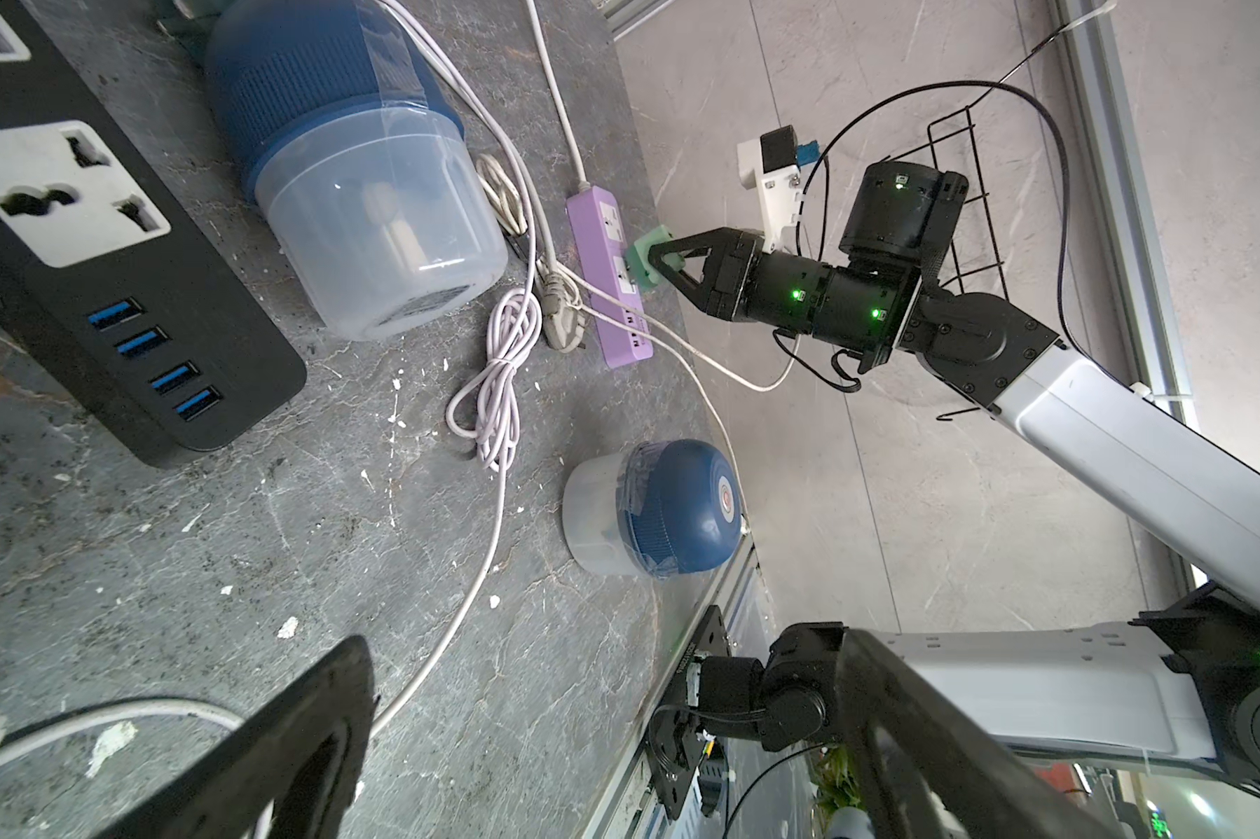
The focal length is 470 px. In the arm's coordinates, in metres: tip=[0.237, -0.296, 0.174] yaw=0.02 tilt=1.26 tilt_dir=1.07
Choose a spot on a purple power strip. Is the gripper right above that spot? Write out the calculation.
Purple power strip: pixel (592, 210)
Where the gripper would land: (242, 673)
Error right in the image ≈ 0.158 m
Error up in the image ≈ 0.356 m
Image right, in the arm's axes = (cos(yaw), sin(yaw)) = (cos(0.02), sin(0.02)) = (1.000, 0.020)
Image up, in the arm's axes = (-sin(yaw), cos(yaw)) = (-0.020, 1.000)
Move = error right · image right + error up · image up = 0.158 · (1.000, 0.020) + 0.356 · (-0.020, 1.000) = (0.151, 0.359) m
New position = tip + move = (0.237, -0.296) + (0.151, 0.359) = (0.388, 0.063) m
Length of the move = √(0.151² + 0.359²) = 0.389 m
Lined up (within 0.02 m)? 0.389 ≥ 0.02, so no
